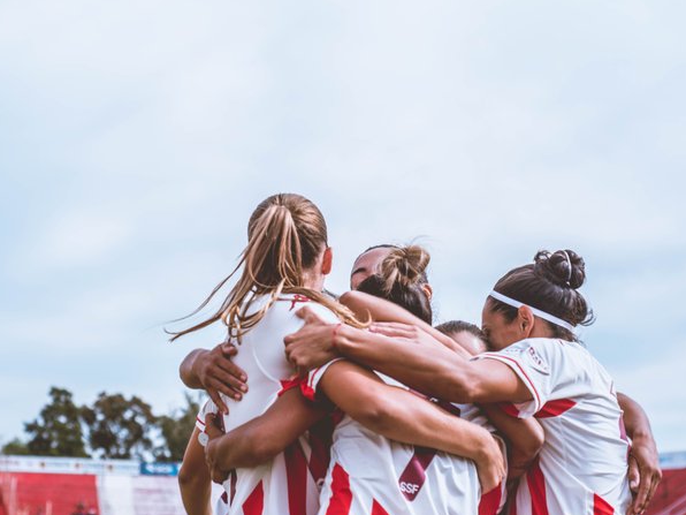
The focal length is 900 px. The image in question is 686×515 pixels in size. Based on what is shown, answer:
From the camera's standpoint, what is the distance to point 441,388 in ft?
9.32

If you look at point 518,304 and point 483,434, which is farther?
point 518,304

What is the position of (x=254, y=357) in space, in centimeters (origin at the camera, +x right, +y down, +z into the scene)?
(-29, 33, 298)

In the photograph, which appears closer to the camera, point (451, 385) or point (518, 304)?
point (451, 385)

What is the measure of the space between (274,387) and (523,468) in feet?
3.35

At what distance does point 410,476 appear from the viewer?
2784 mm

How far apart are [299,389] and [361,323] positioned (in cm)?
32

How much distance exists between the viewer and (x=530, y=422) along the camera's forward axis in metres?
3.13

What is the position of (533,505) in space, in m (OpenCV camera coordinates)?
(0.71, 0.92, 3.35)

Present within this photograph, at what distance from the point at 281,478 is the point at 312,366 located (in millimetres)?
392

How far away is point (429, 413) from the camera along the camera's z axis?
282 cm

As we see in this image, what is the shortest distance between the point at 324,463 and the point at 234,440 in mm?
313

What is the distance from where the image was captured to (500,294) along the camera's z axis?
3828mm

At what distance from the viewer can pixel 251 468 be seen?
9.54 feet

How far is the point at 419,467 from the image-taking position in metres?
2.81

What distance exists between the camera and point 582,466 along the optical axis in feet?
11.1

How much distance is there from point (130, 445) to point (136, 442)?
0.41 m

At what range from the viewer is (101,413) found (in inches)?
2367

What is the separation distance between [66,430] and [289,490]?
6036cm

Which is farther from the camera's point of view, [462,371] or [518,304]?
[518,304]

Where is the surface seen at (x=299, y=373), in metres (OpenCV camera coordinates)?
(-0.14, 0.37, 2.87)
